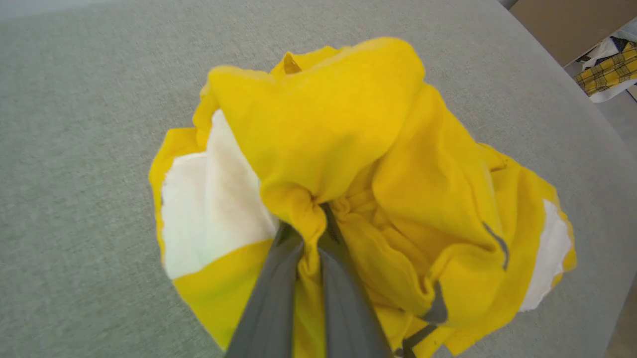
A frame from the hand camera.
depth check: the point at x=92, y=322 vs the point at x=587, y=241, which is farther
the point at x=587, y=241

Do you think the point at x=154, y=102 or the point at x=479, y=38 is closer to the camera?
the point at x=154, y=102

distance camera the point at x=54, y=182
about 11.3 cm

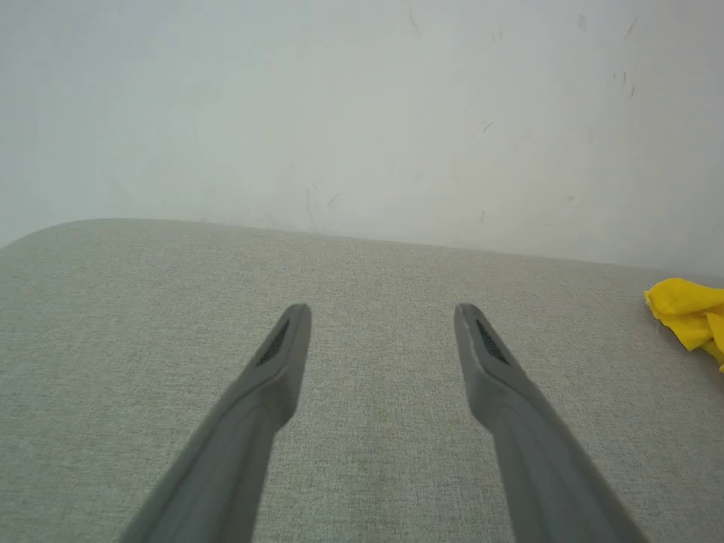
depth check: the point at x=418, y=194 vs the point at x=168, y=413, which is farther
the point at x=418, y=194

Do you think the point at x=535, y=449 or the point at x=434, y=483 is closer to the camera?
the point at x=535, y=449

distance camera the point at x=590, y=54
about 42.8 cm

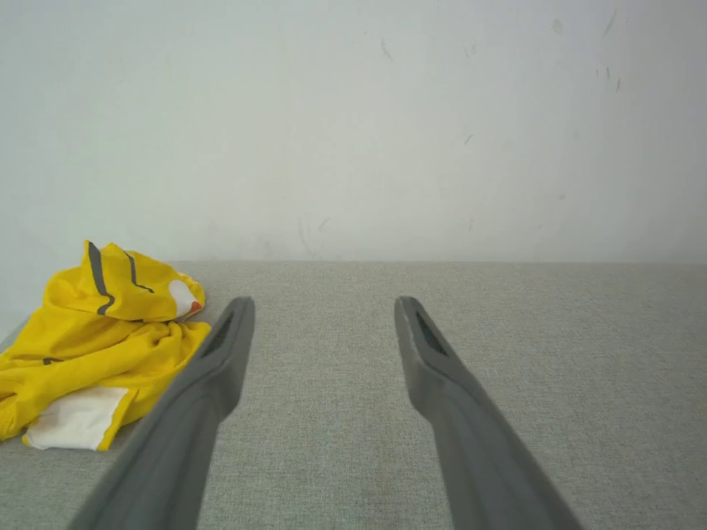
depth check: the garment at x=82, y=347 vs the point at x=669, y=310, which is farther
the point at x=669, y=310

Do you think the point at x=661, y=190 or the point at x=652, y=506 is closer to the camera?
the point at x=652, y=506

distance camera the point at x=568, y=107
about 47.5 cm

